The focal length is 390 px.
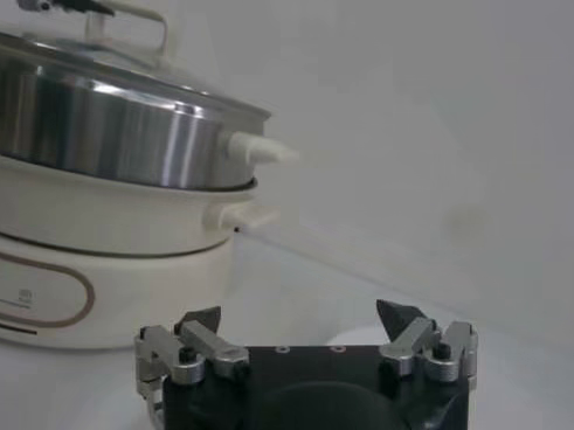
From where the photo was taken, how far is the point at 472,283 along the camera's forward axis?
61.2 cm

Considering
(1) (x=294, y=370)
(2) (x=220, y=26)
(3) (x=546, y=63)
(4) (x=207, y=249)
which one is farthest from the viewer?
(2) (x=220, y=26)

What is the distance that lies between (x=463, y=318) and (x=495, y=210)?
176 mm

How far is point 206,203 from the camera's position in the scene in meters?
0.314

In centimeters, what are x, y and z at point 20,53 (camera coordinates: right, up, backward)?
(-16.2, 9.8, -23.2)

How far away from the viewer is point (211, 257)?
35.3 centimetres

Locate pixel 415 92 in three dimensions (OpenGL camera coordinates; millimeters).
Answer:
(195, 186, -589)

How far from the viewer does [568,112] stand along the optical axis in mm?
532

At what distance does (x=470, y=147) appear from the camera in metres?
0.578

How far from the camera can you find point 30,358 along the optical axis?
0.289 metres

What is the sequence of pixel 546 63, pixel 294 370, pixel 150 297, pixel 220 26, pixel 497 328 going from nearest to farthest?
pixel 294 370
pixel 150 297
pixel 546 63
pixel 497 328
pixel 220 26

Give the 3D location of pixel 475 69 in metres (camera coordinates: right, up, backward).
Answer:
(0.271, 0.210, -0.558)

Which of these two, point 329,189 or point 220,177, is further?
point 329,189

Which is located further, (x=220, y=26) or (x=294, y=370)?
(x=220, y=26)

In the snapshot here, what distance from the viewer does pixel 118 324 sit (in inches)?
11.92

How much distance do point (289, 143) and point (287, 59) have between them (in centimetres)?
13.8

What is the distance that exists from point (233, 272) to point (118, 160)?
0.980ft

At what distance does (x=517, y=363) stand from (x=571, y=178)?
0.889ft

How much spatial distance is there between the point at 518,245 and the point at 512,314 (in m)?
0.113

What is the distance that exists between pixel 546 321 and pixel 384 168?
1.131 feet

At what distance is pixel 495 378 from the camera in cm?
45.0

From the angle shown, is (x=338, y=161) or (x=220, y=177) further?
(x=338, y=161)

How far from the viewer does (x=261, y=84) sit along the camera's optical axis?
0.664 metres
